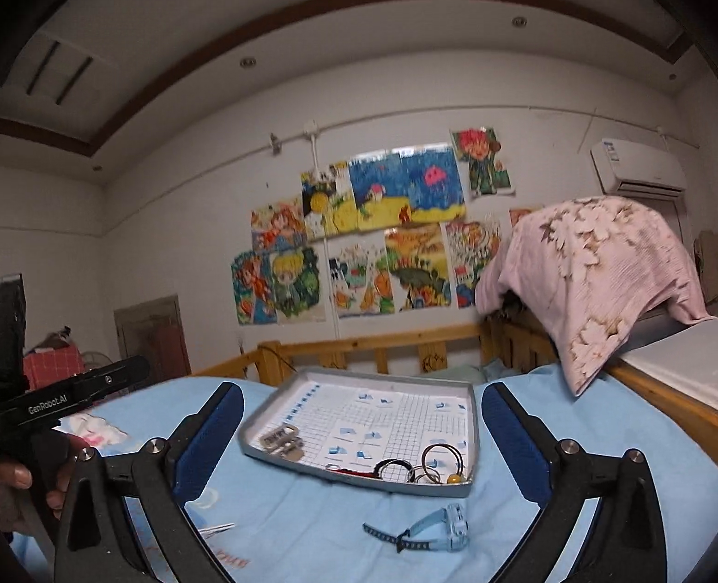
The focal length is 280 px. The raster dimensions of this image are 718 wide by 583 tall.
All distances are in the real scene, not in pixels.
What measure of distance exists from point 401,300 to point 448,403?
79.4 centimetres

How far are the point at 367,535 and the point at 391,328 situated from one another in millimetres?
1055

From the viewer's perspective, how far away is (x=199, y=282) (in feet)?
4.881

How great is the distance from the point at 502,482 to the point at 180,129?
2.417m

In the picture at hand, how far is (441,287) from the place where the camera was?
3.994 feet

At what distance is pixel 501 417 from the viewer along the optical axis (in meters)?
0.086

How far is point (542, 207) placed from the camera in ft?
3.622

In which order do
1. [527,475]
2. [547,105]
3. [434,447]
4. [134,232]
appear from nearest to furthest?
[527,475]
[434,447]
[547,105]
[134,232]

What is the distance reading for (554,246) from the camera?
0.491 meters

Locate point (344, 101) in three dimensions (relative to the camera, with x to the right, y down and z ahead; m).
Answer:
(-0.080, -1.027, 1.285)

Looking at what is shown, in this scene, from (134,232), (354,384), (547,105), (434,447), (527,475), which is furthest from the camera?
(134,232)

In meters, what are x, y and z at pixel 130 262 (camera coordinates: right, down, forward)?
(-1.748, -0.246, 1.657)

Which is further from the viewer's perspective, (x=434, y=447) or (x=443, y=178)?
(x=443, y=178)

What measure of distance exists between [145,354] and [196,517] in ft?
6.470

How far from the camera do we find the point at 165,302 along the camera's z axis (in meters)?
1.564

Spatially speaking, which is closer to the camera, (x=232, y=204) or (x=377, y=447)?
(x=377, y=447)

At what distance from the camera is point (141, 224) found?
162.3cm

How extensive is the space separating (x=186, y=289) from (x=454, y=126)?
5.721 feet

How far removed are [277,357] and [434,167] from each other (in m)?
1.158

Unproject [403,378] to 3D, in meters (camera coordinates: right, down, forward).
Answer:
(0.086, 0.168, 0.532)

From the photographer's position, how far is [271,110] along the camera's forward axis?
1.375 m

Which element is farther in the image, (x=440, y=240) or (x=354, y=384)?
(x=440, y=240)

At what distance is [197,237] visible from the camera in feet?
4.873
